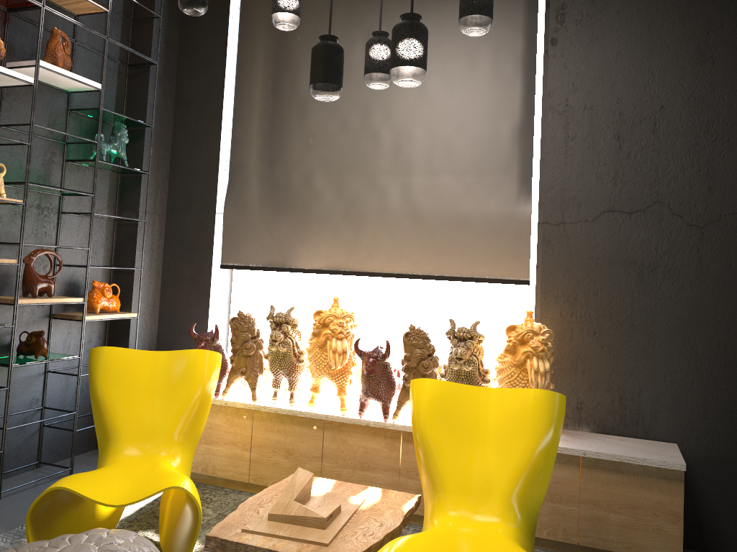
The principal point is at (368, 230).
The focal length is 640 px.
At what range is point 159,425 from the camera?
3.10 meters

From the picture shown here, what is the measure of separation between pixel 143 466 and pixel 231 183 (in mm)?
2213

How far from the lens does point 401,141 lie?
4197mm

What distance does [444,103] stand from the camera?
4.12 metres

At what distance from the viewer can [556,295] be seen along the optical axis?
11.7ft

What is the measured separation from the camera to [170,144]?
4820 mm

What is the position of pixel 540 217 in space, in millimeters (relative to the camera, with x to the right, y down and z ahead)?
(1037, -76, 3844)

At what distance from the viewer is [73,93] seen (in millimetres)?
4128

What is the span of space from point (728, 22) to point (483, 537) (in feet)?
9.44

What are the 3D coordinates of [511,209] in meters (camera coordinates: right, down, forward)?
(0.88, -0.13, 3.90)

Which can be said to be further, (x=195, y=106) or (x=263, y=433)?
(x=195, y=106)

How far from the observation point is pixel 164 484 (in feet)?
8.55

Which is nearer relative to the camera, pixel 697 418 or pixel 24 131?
pixel 697 418

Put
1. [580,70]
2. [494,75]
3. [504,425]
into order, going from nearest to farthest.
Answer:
[504,425] → [580,70] → [494,75]

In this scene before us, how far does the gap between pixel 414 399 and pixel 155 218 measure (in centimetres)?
277

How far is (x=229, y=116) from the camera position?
15.7 ft

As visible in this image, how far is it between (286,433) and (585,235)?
203 centimetres

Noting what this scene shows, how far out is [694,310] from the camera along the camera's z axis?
3325 millimetres

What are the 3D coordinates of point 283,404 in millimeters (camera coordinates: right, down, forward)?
(-496, 1023, 3731)

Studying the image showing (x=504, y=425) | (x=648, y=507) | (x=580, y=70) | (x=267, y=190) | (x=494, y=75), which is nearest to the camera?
(x=504, y=425)

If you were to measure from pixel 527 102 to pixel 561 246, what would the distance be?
965 mm

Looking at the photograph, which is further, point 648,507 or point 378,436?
point 378,436

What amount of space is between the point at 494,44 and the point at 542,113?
0.55 meters
